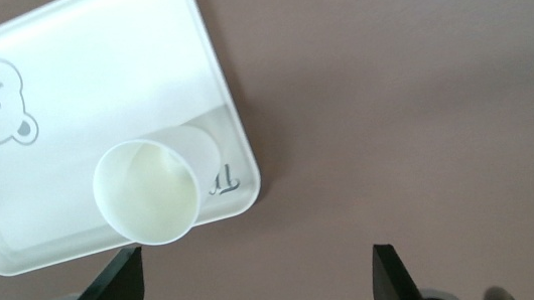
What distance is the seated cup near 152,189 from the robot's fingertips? 7.3 inches
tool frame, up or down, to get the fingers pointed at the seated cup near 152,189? down
